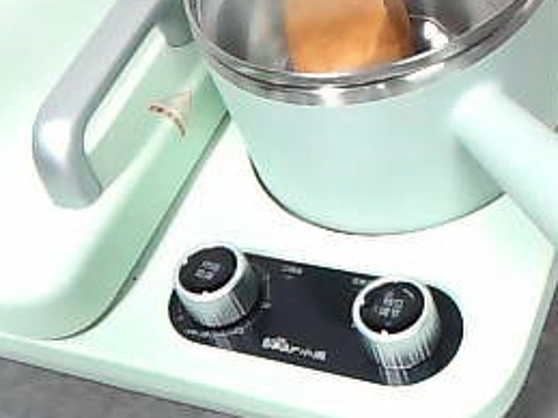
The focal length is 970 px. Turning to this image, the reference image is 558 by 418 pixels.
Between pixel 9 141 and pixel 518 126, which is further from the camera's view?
pixel 9 141

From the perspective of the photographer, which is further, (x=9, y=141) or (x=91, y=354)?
(x=9, y=141)

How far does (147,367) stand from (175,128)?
4.72 inches

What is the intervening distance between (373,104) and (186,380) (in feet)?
0.467

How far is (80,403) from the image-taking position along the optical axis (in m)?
0.484

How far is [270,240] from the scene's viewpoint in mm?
446

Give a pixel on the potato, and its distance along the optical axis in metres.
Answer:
(345,20), 0.406 metres

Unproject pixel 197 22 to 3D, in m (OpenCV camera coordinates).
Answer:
(-0.034, -0.078, 0.419)

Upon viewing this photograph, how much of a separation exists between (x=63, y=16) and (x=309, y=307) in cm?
24.0

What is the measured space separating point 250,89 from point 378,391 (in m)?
0.130

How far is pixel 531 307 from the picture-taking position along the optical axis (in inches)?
15.11

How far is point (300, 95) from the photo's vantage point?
14.93 inches

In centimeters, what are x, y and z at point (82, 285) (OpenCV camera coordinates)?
(-8.6, 3.4, 43.3)

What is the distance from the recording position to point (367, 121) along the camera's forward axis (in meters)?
0.379

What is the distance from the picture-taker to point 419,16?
1.457 ft

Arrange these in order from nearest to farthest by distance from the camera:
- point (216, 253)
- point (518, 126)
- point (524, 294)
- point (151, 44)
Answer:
point (518, 126), point (524, 294), point (216, 253), point (151, 44)

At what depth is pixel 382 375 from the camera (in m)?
0.382

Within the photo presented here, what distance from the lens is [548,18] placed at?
0.391 m
